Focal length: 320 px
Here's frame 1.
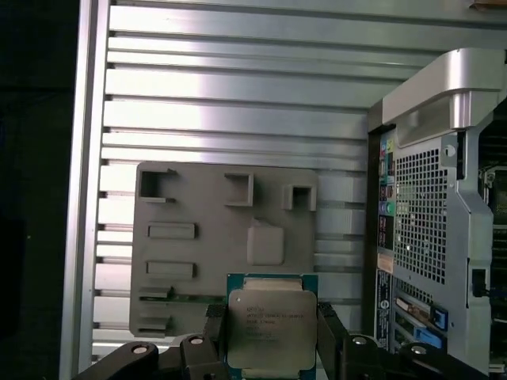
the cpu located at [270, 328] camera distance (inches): 6
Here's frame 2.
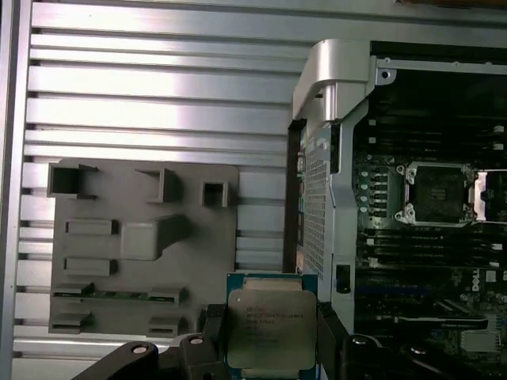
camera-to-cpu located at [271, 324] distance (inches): 6
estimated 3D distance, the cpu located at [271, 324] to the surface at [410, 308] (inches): 9
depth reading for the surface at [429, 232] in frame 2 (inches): 14
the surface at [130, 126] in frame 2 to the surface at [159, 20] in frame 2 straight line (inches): 5
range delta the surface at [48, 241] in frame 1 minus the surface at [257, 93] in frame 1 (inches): 32
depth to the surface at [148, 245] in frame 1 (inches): 15
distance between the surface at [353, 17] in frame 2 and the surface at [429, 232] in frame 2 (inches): 11
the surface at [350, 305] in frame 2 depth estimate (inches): 9
